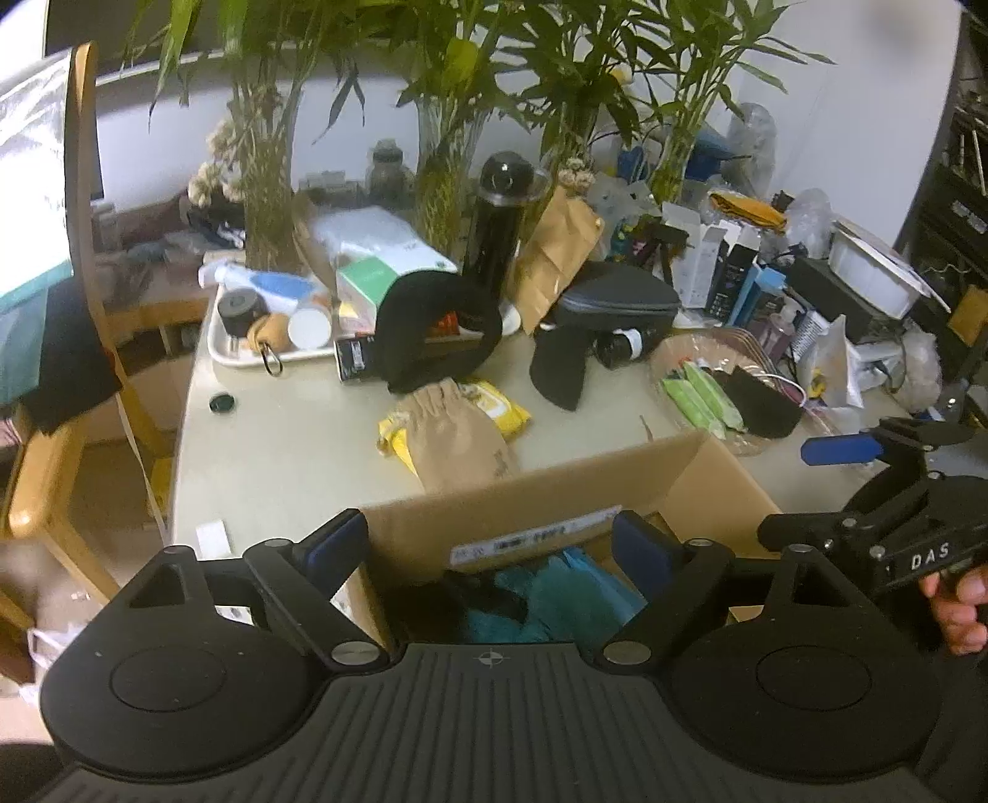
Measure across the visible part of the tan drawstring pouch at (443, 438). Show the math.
Actual span ≈ 8.7 cm
Endpoints: (409, 451), (493, 421)
Span in pixels = √((493 - 409)² + (451 - 421)²) = 89 px
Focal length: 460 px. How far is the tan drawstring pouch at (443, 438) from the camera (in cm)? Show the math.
Depth = focal length · actual span / span in pixels = 460 · 8.7 / 89 = 45.0 cm
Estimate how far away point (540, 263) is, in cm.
63.9
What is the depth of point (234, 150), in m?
0.327
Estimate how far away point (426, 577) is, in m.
0.268
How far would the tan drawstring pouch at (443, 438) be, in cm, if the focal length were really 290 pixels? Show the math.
Depth = focal length · actual span / span in pixels = 290 · 8.7 / 89 = 28.3 cm
